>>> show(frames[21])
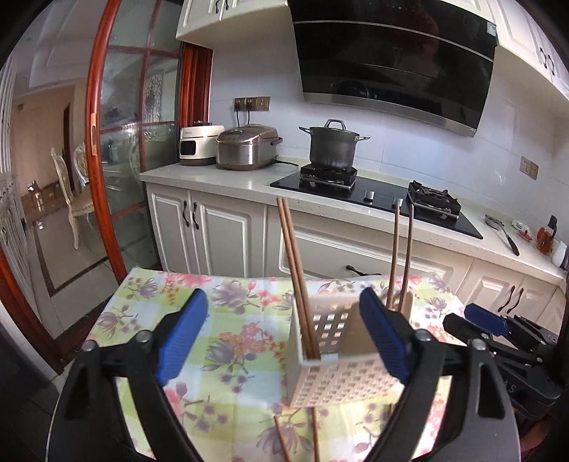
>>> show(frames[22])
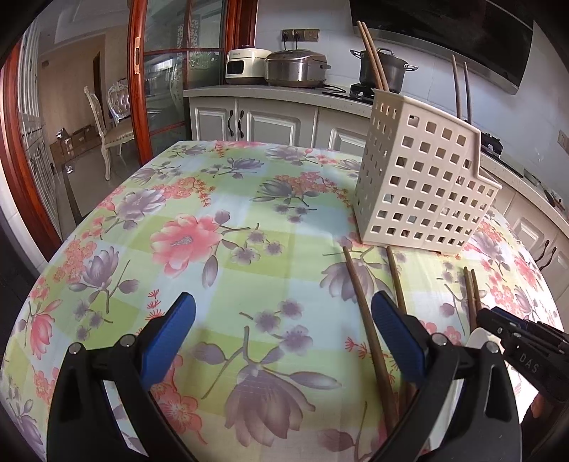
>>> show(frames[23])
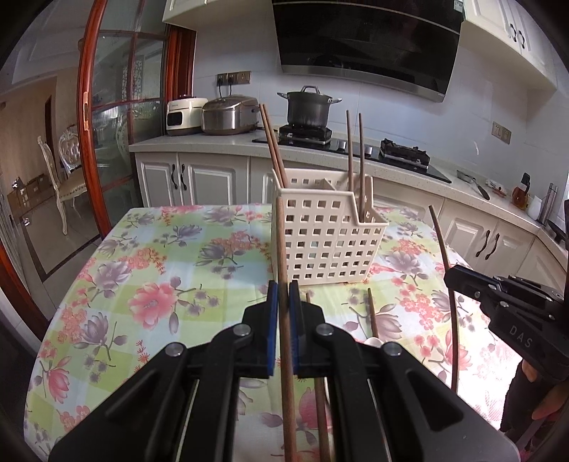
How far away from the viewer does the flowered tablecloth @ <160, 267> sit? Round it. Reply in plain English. I'd say 32 cm.
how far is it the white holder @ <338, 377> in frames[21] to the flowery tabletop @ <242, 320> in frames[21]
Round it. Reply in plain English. About 23 cm, straight-line.
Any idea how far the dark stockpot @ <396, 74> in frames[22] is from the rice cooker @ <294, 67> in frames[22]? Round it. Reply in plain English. Just about 45 cm.
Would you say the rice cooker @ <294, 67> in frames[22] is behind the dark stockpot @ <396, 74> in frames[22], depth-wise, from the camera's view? yes
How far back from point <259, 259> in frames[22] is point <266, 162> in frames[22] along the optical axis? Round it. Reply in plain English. Around 16 cm deeper.
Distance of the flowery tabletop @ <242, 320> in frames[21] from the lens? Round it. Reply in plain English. I'd say 36 cm.
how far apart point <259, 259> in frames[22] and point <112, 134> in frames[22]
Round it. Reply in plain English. The distance is about 257 cm.
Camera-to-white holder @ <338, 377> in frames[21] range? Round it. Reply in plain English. It's about 17 cm away.
